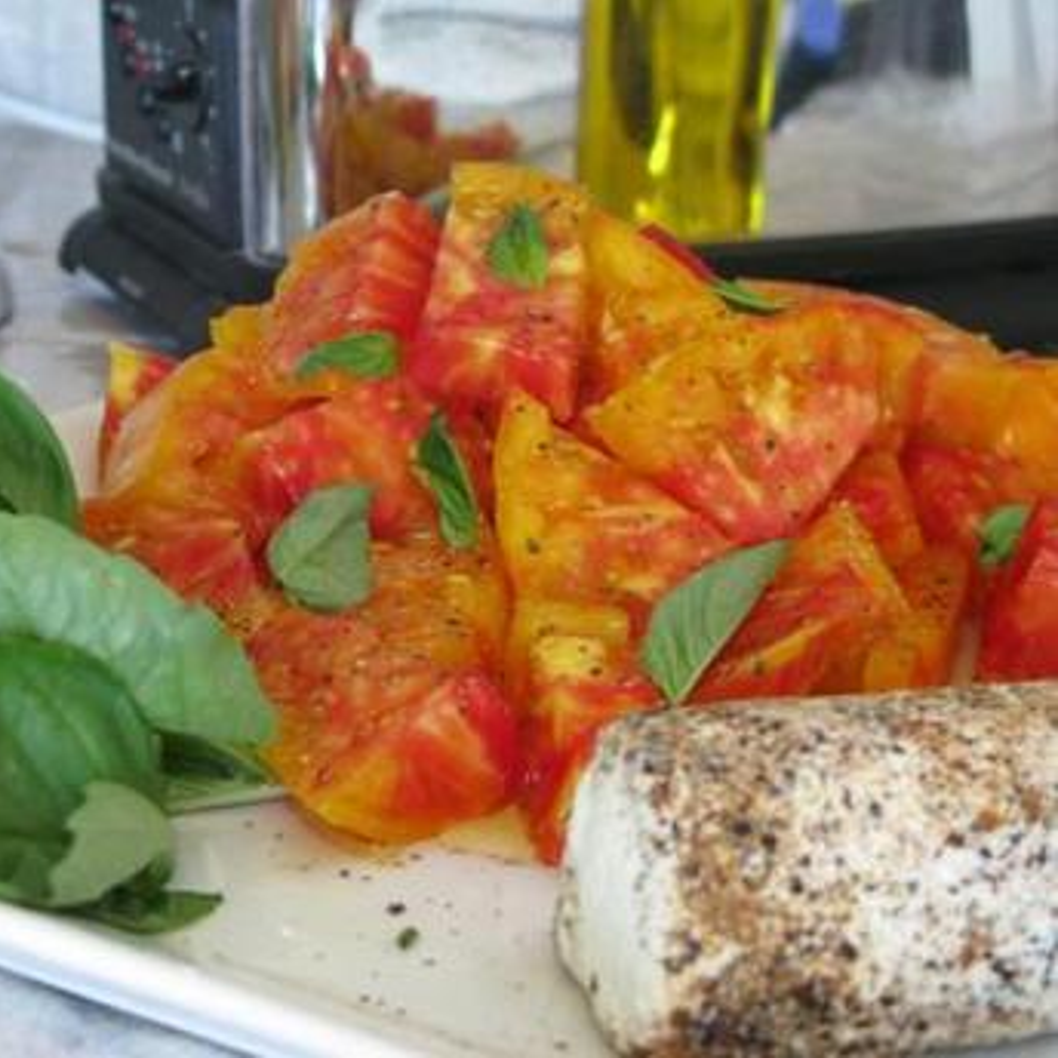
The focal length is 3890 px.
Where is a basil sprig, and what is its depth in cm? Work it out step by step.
Position in the image: (705, 616)
Opposite edges: (653, 681), (782, 539)
Size in pixels = sqrt((782 - 653)^2 + (681 - 539)^2) = 192 px
Real size: about 3.2 cm
Distance = focal length * real size / size in pixels = 3890 * 3.2 / 192 = 64.8 cm
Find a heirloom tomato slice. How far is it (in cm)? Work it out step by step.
Position in the image: (395, 699)
Opposite edges: (364, 838), (432, 539)
Size in pixels = sqrt((432 - 364)^2 + (838 - 539)^2) = 307 px
Real size: about 5.0 cm
Distance = focal length * real size / size in pixels = 3890 * 5.0 / 307 = 63.4 cm
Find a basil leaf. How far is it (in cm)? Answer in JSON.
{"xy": [7, 595], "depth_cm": 61.0}
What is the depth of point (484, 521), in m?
0.686
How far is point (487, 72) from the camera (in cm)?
84.8
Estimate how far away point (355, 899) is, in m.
0.616
